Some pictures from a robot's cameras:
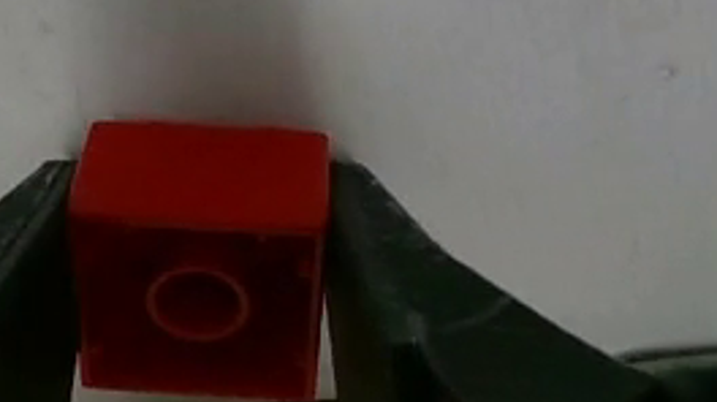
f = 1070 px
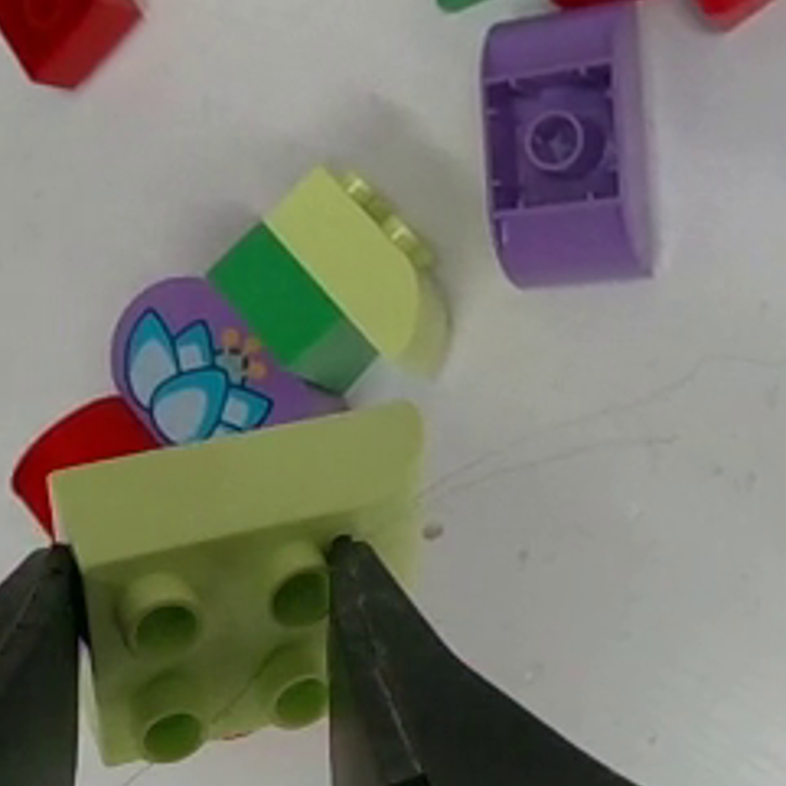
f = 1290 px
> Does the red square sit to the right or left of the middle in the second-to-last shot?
left
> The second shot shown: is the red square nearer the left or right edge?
left
